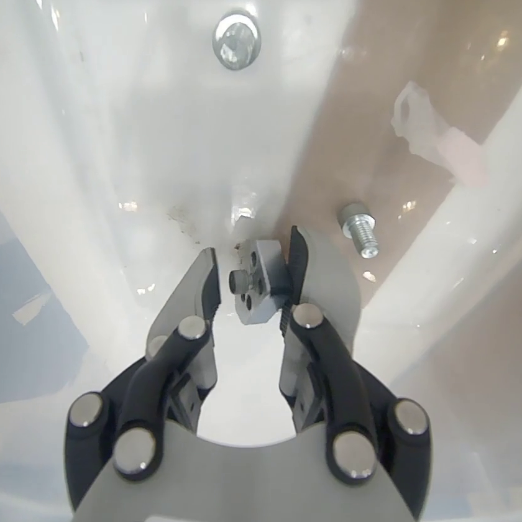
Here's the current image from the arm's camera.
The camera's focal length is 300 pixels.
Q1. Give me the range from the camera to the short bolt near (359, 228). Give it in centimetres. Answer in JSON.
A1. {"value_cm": 11.5}

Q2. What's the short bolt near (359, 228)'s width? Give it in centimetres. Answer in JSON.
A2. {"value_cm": 1.2}

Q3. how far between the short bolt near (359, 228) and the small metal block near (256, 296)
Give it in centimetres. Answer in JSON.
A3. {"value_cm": 4.7}

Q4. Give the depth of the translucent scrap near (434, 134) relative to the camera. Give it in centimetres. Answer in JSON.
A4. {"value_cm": 10.0}

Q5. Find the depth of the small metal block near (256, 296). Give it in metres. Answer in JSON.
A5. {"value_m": 0.117}

